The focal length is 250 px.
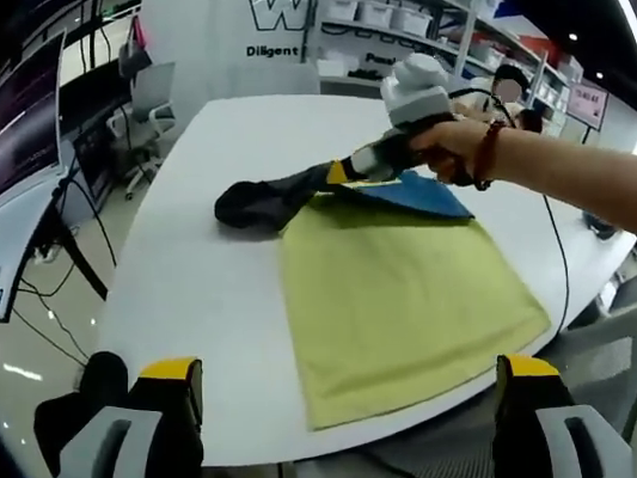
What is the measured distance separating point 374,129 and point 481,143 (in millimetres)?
592

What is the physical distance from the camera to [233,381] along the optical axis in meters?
0.205

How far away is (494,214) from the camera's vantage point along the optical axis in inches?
17.66

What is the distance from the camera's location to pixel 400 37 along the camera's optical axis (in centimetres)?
216.5

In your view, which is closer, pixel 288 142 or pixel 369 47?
pixel 288 142

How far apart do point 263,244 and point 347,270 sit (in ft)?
0.385

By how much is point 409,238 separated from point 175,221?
36.7cm

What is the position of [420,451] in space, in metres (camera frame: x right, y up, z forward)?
(0.090, -0.201, 0.162)

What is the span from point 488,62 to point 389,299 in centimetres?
319.8

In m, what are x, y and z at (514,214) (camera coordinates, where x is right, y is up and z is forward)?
(0.455, 0.063, 0.461)

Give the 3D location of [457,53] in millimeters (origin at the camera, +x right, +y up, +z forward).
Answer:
(1356, 1956, 1793)

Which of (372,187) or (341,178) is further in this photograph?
(372,187)

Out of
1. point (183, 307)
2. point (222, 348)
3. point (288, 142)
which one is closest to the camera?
point (222, 348)

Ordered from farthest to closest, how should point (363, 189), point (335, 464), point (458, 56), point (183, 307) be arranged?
1. point (458, 56)
2. point (363, 189)
3. point (183, 307)
4. point (335, 464)

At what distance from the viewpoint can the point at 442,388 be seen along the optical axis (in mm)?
203

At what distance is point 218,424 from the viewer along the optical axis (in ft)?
0.563

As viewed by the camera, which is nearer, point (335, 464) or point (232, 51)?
point (335, 464)

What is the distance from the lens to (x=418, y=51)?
231.0cm

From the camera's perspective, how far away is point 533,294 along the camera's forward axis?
294 millimetres

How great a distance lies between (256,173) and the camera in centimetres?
47.1

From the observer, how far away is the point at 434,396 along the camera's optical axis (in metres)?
0.199

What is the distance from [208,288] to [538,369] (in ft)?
1.016

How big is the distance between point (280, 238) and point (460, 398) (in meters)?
0.300
